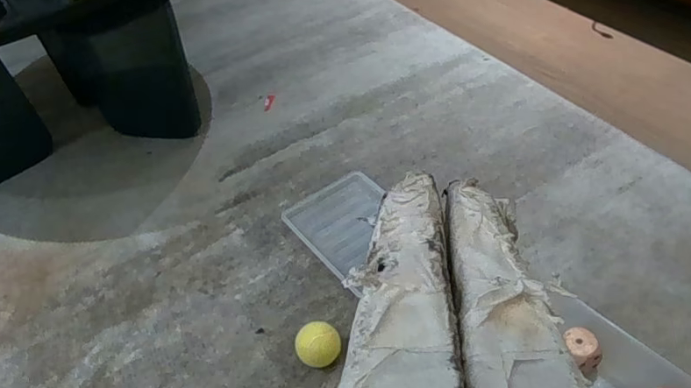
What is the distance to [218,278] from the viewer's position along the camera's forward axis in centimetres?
99.8

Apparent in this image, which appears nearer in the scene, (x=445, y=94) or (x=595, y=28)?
(x=445, y=94)

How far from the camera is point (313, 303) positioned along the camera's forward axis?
92.0cm

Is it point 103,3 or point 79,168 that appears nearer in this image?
point 103,3

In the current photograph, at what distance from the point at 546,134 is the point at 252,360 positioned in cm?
72.5

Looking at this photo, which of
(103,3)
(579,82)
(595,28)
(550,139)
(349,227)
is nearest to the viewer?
(103,3)

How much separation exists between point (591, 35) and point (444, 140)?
0.54 metres

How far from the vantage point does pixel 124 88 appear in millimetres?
1271

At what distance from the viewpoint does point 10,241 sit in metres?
1.18

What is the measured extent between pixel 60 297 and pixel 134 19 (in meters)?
0.54

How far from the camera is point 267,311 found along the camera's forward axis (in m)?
0.93

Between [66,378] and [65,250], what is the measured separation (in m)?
0.31

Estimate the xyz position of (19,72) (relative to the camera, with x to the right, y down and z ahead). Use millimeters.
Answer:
(-933, -346, 1718)

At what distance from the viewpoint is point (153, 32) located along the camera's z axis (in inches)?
45.11

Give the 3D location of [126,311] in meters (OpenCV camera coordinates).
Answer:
(-0.372, 0.202, 0.982)

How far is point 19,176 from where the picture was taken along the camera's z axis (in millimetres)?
1347

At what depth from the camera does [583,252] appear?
35.28 inches

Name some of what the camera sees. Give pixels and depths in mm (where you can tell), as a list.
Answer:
- beige die [581,347]
- lid [337,220]: 1051 mm
